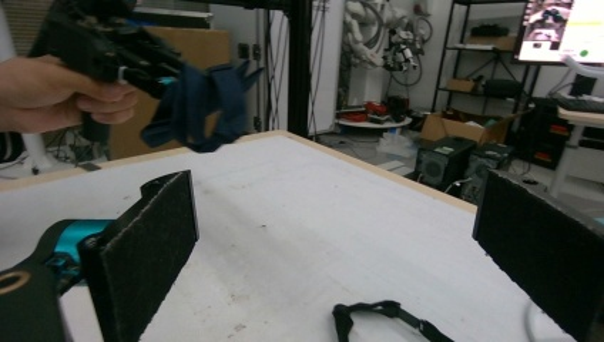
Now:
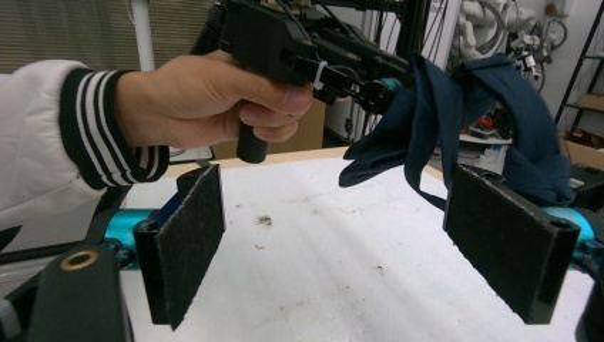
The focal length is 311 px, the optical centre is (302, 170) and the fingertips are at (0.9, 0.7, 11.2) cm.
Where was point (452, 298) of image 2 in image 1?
[324, 237]
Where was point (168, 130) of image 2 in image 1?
[12, 118]
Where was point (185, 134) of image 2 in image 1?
[29, 121]
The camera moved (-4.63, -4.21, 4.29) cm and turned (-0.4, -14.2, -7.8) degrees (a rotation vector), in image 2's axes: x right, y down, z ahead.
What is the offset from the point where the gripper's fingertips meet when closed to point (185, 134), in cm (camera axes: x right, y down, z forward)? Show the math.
Match in image 1: (29, 121)
Lens distortion: small
Corrected for the turn = (29, 121) rotated by (0.4, 14.2, 7.8) degrees = (150, 100)
Disparity in x = 150 - 185 = -35 px
Pixels from centre = 150 - 302 = -152 px
Depth = (focal length * move right - pixels from centre * move ahead) / disparity = (311 * (-4.63) - (-152) * 4.29) / (-35) = (-1439.93 - (-652.08)) / (-35) = -787.85 / (-35) = 22.5 cm
Right of the camera = (x - centre x) * depth / focal length = (185 - 302) * 22.5 / 311 = -8.5 cm
Down from the camera = (y - centre y) * depth / focal length = (134 - 170) * 22.5 / 311 = -2.6 cm
From the fingertips = (right, down, depth) - fingertips = (-8.5, -2.6, 22.5) - (0.9, 0.7, 11.2) = (-9.4, -3.3, 11.3) cm
Would closing now pinch that exact spot? no
